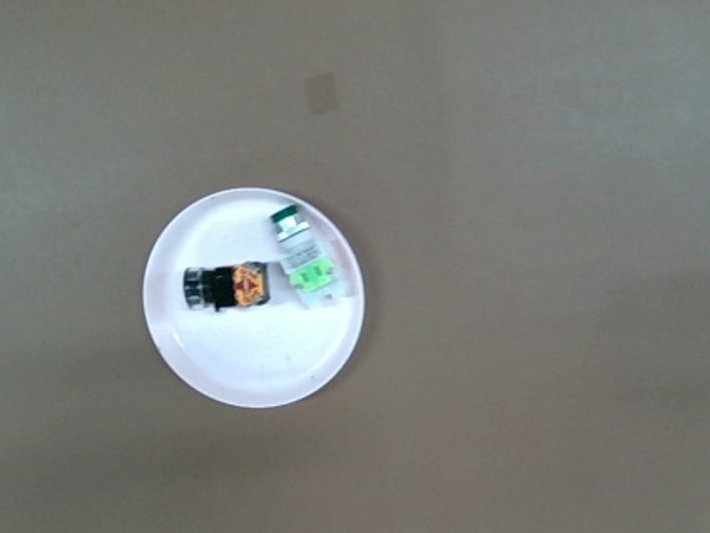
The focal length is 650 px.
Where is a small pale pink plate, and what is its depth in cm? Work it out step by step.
Pixel: (256, 366)
Edges: (142, 298), (365, 298)
Size in pixels = 365 - 142 = 223 px
True size ≈ 18.8 cm
Distance = focal length × true size / size in pixels = 650 × 18.8 / 223 = 54.8 cm
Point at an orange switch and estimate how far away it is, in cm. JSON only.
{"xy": [231, 286], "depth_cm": 52.7}
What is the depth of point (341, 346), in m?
0.56
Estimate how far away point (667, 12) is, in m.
0.50
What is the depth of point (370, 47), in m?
0.51
